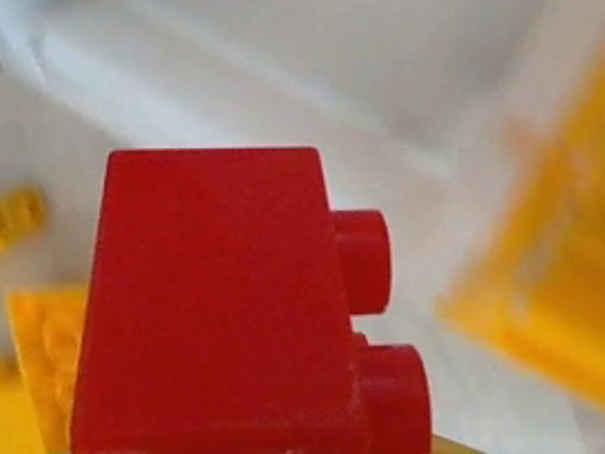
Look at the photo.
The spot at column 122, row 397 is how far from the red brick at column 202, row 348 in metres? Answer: 0.007 m.
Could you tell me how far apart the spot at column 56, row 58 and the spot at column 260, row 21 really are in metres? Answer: 0.055 m.
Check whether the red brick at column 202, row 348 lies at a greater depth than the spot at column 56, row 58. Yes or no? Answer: No.
